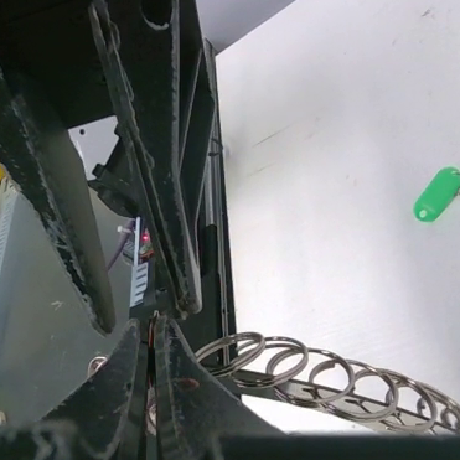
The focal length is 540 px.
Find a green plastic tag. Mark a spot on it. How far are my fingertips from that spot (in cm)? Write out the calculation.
Where the fingertips would meet: at (153, 329), depth ≈ 14.9 cm
Green plastic tag: at (437, 197), depth ≈ 43.1 cm
Ahead = object depth - fingertip depth = 43.1 - 14.9 = 28.2 cm
Right of the fingertips ≈ 22.7 cm
Down from the fingertips ≈ -7.2 cm
Distance = √(ahead² + right² + down²) = √(28.2² + 22.7² + (-7.2)²) = 36.9 cm
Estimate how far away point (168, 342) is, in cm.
12.1
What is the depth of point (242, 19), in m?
0.766
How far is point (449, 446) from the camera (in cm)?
3.3
